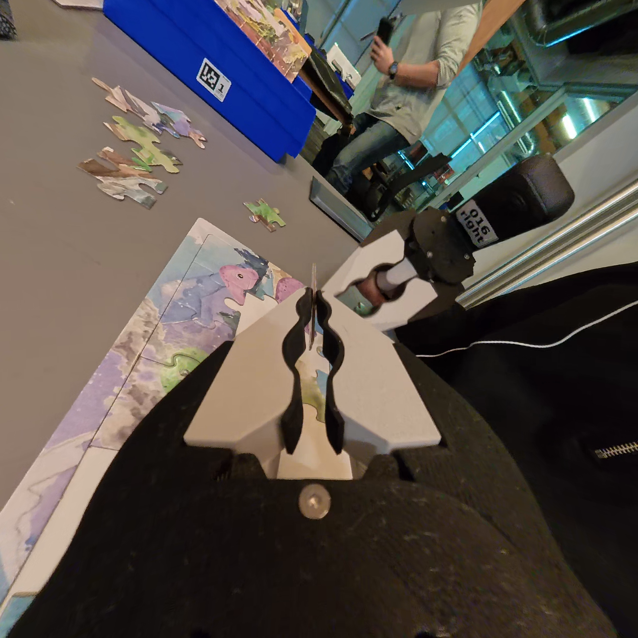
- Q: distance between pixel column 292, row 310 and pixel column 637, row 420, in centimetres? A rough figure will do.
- Roughly 27 cm.
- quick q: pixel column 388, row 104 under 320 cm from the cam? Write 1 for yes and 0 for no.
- 1
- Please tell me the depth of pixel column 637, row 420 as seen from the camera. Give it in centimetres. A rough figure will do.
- Roughly 20 cm.
